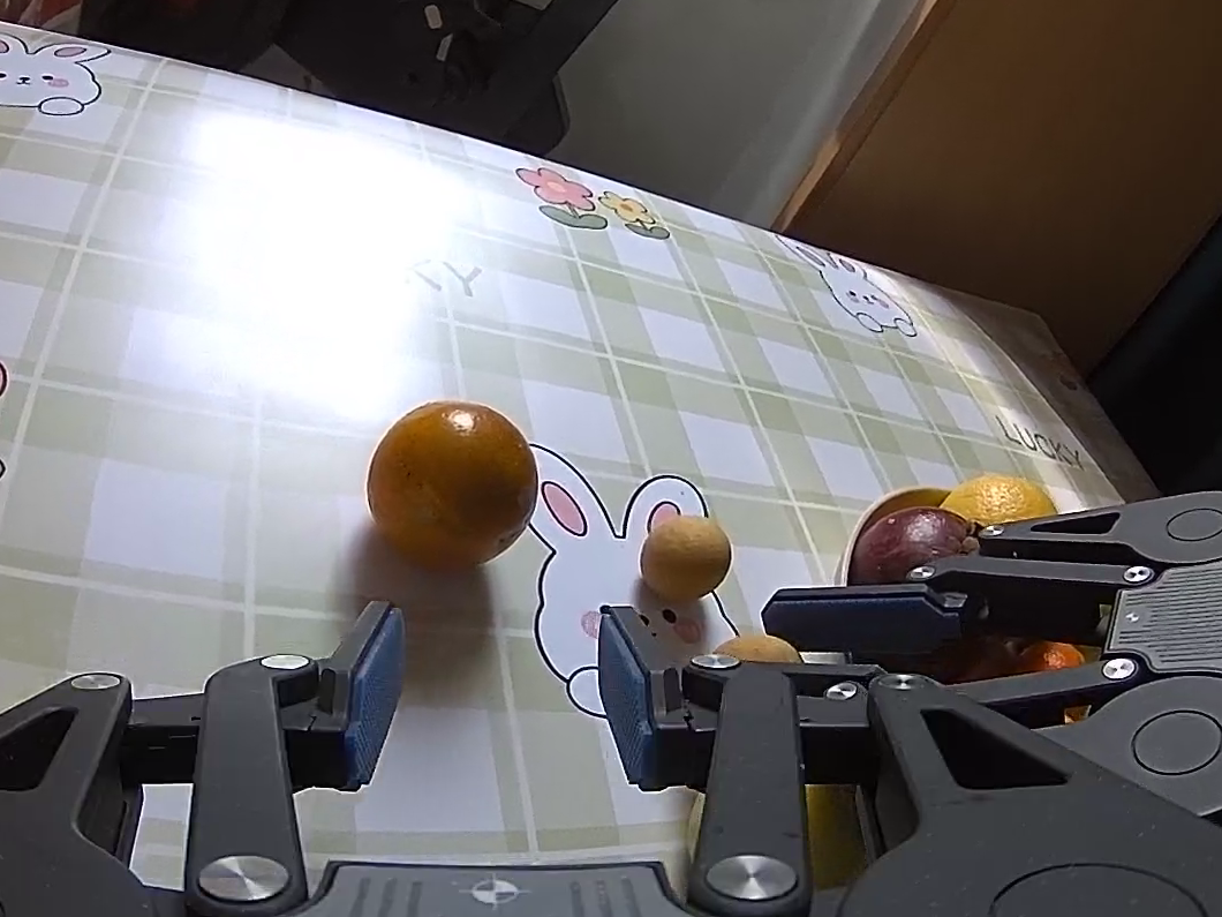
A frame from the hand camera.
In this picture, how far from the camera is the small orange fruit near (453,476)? about 8.1in
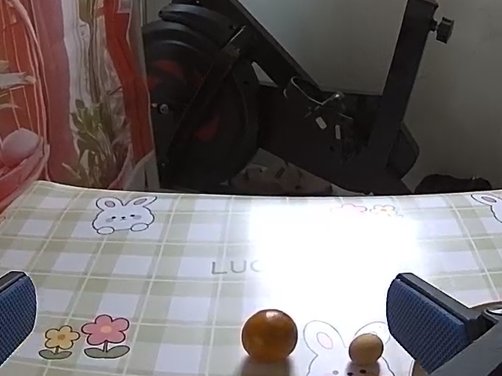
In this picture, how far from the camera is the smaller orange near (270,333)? about 15.5in
